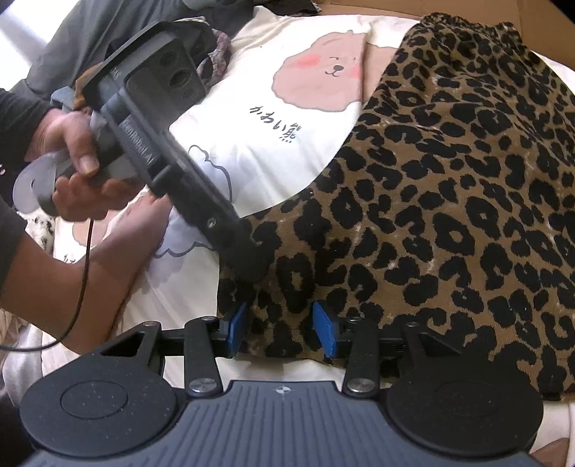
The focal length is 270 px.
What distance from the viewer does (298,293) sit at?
0.530 ft

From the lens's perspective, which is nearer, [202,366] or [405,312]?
[202,366]

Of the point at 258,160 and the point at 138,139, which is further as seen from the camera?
the point at 258,160

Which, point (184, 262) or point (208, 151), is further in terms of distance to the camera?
point (208, 151)

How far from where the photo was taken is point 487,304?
0.110 m

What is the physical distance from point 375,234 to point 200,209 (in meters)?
0.100

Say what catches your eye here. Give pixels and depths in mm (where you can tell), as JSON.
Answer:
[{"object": "pink bear", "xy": [316, 74], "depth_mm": 316}, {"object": "leopard-print garment", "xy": [431, 201], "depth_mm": 145}, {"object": "black cable", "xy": [85, 276]}]

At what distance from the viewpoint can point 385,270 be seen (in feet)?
0.473

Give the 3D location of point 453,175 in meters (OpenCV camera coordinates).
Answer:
(0.107, -0.039, 0.147)

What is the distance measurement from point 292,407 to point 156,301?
24.3 cm

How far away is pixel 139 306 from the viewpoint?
0.254 metres

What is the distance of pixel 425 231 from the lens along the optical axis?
0.141 m

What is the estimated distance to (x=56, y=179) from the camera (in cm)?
15.2

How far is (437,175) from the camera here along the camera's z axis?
15.1cm

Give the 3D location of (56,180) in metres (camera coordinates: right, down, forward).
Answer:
(-0.182, -0.045, 0.150)

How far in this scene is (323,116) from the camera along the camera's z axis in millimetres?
268

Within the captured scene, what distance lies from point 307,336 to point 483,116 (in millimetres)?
211

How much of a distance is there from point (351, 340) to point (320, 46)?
440mm
